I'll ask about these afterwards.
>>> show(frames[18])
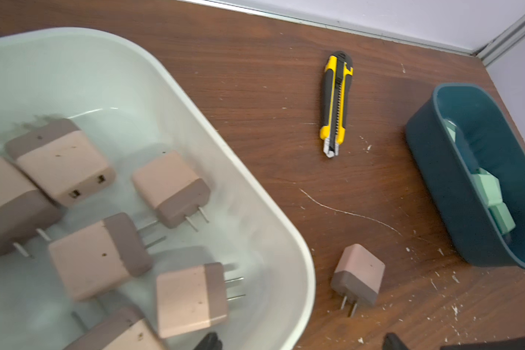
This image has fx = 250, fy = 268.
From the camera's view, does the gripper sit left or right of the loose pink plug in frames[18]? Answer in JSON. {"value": "left"}
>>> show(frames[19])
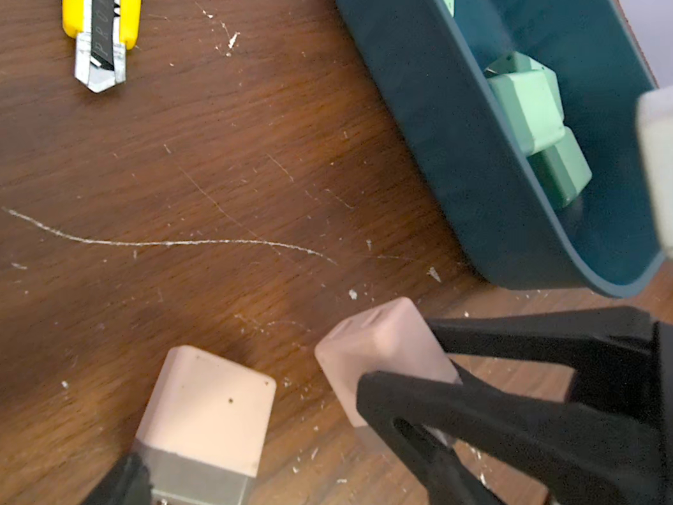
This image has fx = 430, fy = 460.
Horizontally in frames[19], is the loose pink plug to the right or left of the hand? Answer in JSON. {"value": "left"}
